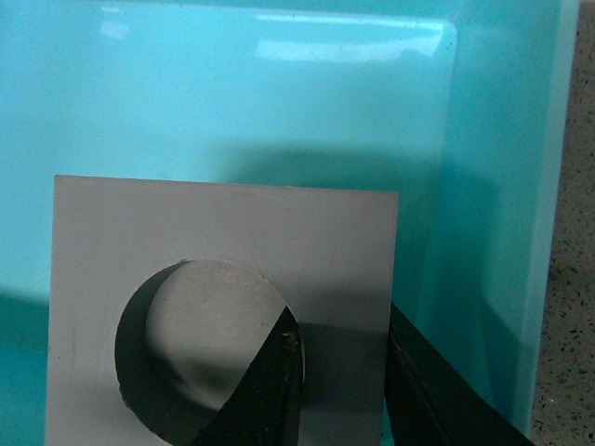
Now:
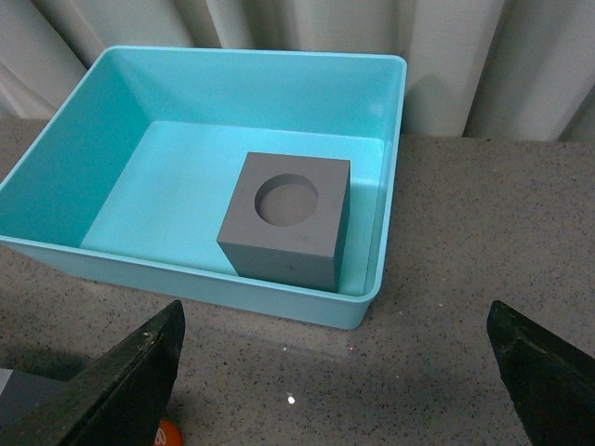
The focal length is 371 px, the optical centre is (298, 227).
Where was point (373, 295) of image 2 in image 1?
out of view
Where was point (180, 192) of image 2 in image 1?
[70, 163]
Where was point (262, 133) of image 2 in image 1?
[203, 17]
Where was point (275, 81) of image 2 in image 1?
out of view
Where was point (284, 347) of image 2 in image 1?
out of view
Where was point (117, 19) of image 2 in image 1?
out of view
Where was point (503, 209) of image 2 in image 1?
out of view
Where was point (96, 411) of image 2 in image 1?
on the gripper
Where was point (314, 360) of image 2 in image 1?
out of view
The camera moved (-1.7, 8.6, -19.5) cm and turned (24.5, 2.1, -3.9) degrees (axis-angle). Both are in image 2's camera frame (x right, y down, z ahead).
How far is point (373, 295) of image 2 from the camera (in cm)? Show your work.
Match in image 1: out of view, so can't triangulate
Estimated depth ≈ 22.2 cm
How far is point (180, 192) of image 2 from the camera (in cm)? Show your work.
Match in image 1: (70, 163)
Lens distortion: small
Without the rotation = (70, 163) rotated by (-24.5, -2.1, 3.9) degrees = (48, 308)
Shift in x = 48 - 180 = -132 px
Pixels from centre = 48 - 298 = -250 px
Depth = (focal length × move right - pixels from centre × move ahead) / shift = (371 × (-1.7) - (-250) × (-19.5)) / (-132) = (-630.7 - 4875) / (-132) = -5505.7 / (-132) = 41.7 cm
